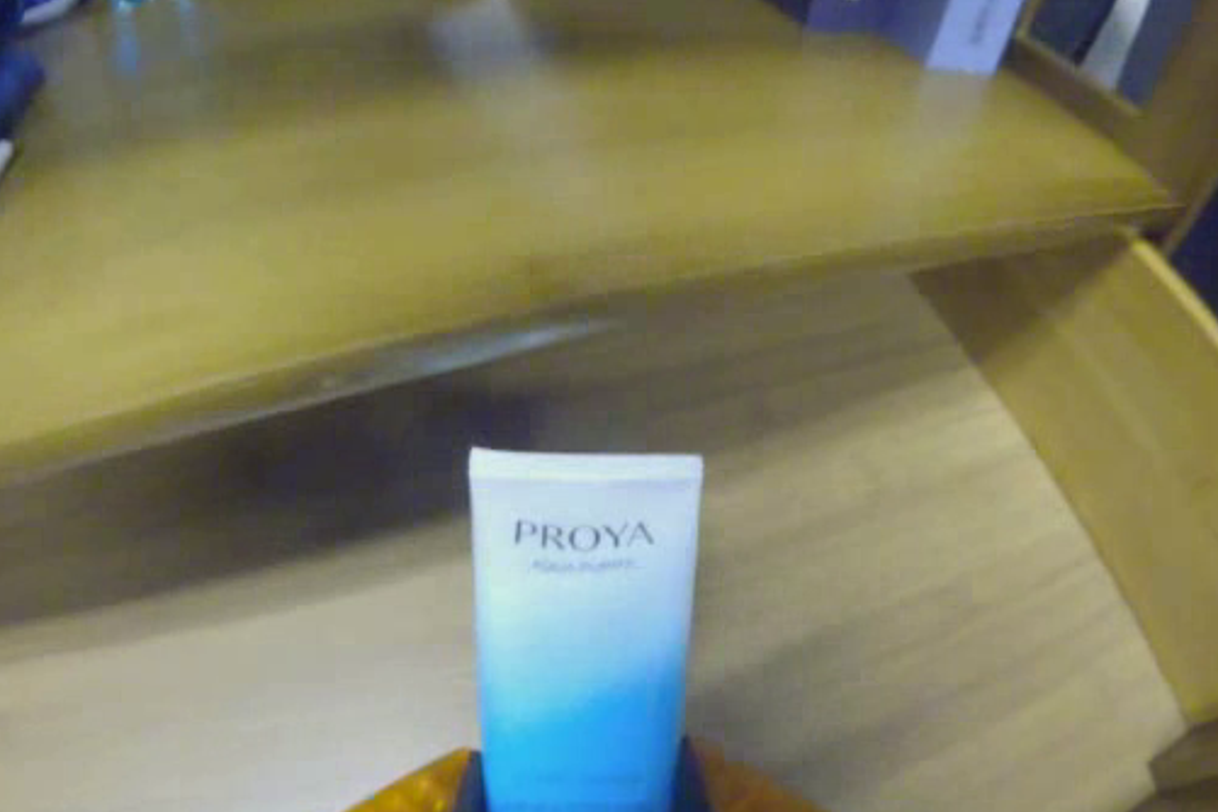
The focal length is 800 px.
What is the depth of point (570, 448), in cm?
26.2
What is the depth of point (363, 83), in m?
0.195
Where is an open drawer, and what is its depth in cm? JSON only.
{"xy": [859, 577], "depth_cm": 24.2}
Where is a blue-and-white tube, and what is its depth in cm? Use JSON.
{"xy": [584, 698], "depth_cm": 12.2}
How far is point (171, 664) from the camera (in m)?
0.213
